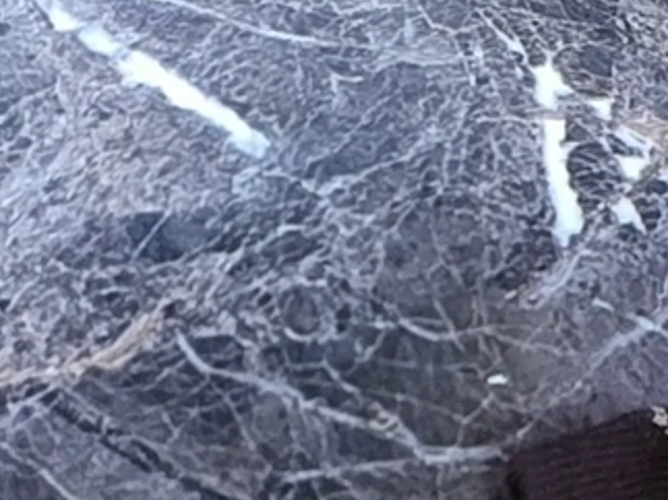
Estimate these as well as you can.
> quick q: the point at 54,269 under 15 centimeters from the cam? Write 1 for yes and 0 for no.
1
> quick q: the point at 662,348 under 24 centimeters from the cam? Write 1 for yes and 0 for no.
1
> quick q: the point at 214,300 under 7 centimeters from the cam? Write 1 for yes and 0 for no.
0
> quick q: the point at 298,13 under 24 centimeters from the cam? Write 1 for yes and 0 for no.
1
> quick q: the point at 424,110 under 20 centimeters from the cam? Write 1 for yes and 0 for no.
1
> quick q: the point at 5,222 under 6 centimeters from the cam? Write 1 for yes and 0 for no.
0
